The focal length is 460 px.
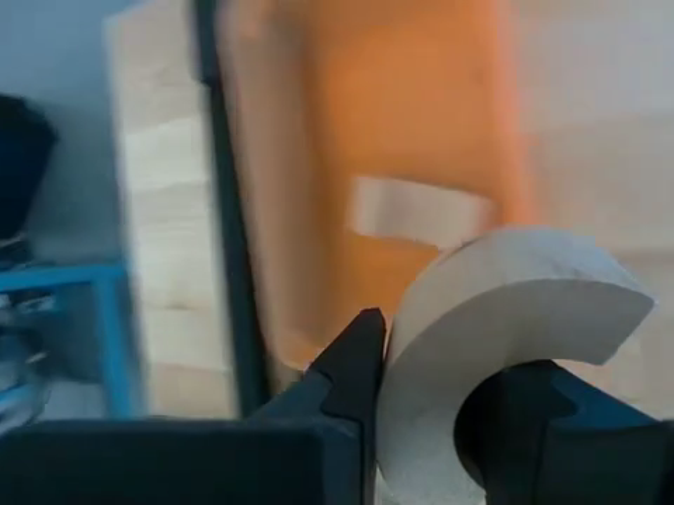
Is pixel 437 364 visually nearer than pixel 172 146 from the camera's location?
Yes

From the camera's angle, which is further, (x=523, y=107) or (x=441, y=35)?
(x=441, y=35)

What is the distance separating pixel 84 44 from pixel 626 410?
5.588 feet

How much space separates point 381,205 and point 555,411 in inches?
8.38

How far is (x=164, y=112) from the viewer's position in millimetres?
371

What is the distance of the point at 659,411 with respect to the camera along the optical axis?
198mm

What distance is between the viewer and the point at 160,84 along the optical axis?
14.64 inches

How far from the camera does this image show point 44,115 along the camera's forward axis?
155.5 centimetres

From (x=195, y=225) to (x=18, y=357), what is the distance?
1522mm

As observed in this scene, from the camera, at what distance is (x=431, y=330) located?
0.073 meters

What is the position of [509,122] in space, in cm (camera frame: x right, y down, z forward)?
(8.9, -6.7, 22.7)

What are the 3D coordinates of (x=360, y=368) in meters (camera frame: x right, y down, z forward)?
(0.004, 0.019, 0.075)

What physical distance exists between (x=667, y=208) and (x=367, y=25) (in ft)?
0.616

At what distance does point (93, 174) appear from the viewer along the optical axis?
4.729 ft

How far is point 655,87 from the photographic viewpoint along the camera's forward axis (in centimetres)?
19.0

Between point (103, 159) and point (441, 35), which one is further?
point (103, 159)

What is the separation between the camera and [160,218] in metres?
0.384
